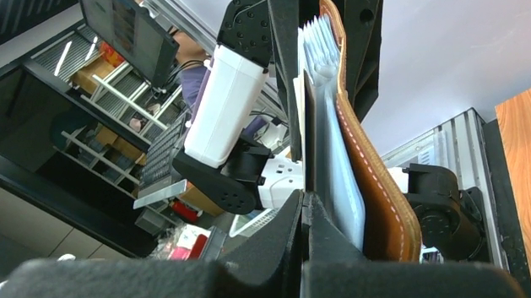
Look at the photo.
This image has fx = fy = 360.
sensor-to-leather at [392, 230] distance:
10.4 centimeters.
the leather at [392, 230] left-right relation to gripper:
Right.
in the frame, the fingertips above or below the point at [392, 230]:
Above.
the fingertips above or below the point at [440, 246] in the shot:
Above.
